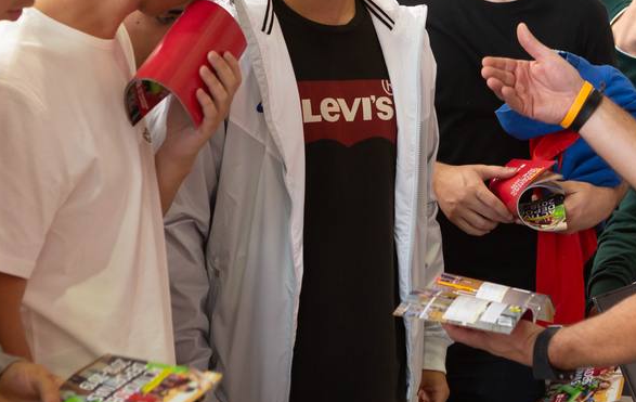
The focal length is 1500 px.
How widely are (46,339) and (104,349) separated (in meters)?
0.07

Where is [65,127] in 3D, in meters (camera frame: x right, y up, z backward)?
(-0.31, 0.09, -1.83)

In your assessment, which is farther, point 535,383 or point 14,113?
point 535,383

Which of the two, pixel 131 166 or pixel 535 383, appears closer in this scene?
pixel 131 166

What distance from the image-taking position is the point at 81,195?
1859mm

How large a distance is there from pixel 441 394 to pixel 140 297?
39.3 inches

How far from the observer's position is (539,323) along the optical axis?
2396mm

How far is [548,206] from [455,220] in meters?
0.19

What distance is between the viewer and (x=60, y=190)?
1807mm

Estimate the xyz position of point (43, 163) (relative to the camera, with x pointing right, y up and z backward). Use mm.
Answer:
(-325, 45, -1782)

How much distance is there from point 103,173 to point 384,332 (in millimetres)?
851

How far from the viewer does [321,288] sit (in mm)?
2522

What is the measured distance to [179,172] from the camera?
7.09ft

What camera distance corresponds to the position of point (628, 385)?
249 centimetres

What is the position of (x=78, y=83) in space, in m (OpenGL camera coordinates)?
(-0.30, 0.15, -1.87)

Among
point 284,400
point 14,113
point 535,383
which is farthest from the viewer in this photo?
point 535,383

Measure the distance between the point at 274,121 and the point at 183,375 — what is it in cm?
83

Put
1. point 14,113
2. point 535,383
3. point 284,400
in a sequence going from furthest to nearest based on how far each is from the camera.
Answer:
point 535,383 → point 284,400 → point 14,113

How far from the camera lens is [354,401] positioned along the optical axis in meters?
2.55

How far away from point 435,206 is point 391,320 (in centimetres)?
27

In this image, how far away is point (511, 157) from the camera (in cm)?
304

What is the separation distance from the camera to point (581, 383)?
290cm
